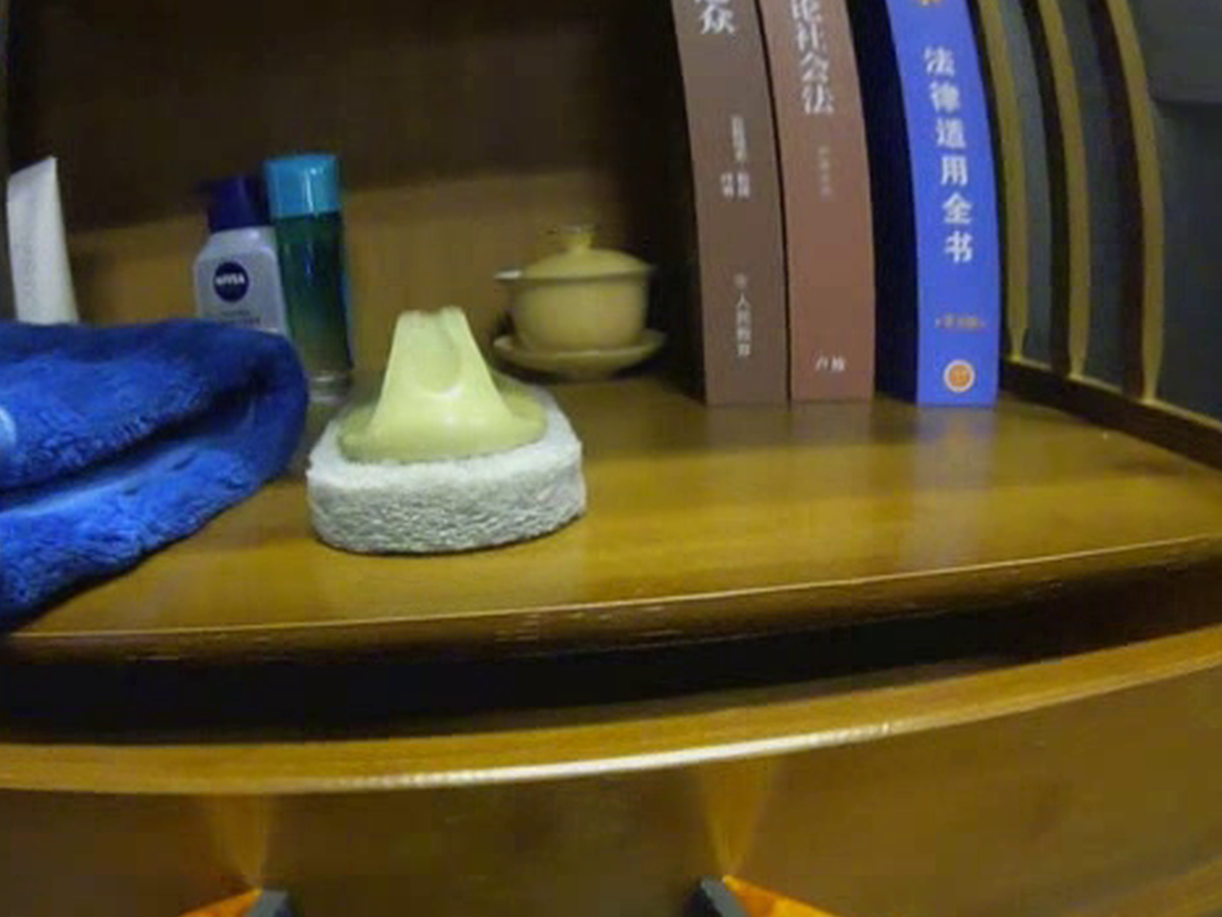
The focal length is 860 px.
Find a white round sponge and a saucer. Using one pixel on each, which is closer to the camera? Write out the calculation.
White round sponge: pixel (490, 500), depth ~ 19.9 cm
Saucer: pixel (595, 363), depth ~ 39.5 cm
Comparison: 19.9 < 39.5
Closer: white round sponge
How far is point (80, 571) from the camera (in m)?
0.19
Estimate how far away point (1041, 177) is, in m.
0.30
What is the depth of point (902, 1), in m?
0.25
